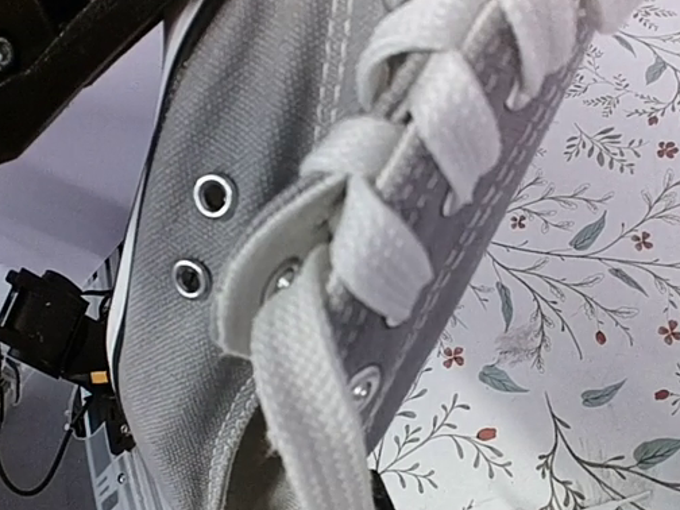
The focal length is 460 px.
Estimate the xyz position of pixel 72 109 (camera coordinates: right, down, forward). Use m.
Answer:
(-0.323, -0.174, 0.471)

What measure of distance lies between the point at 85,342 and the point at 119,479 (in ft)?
0.435

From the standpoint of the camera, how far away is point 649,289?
0.739 feet

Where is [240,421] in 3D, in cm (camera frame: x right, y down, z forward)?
(-2.1, 3.5, 9.2)

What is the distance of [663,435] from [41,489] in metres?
0.582

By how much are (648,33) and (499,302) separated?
29.4 cm

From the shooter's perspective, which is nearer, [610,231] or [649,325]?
[649,325]

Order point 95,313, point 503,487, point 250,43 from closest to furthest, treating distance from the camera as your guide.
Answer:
point 250,43
point 503,487
point 95,313

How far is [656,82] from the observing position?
29.0cm

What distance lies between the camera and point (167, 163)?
0.263 feet

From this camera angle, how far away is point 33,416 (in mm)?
499

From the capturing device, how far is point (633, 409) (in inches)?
7.81

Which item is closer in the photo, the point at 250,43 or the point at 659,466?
the point at 250,43

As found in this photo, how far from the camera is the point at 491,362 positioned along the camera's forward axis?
0.843 ft

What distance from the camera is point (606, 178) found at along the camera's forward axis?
276 mm

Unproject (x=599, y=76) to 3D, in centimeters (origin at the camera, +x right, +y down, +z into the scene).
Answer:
(21.8, -15.0, 32.4)

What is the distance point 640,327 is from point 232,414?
229 millimetres

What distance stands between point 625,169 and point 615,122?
4.8cm

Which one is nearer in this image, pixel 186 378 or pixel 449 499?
pixel 186 378

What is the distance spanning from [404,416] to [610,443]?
124mm

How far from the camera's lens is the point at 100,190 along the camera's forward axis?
547mm

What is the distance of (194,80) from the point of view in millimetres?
74

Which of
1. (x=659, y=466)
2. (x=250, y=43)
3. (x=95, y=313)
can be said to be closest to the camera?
(x=250, y=43)
